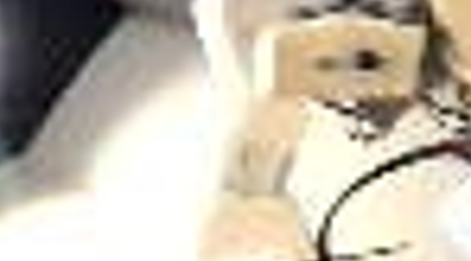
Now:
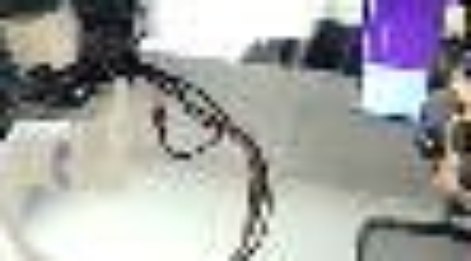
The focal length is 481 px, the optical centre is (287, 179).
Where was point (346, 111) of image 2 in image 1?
out of view
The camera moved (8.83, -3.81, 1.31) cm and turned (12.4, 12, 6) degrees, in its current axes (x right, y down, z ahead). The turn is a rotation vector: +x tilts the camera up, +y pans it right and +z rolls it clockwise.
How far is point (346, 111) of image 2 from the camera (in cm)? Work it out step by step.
Match in image 1: out of view, so can't triangulate
Depth ≈ 244.8 cm
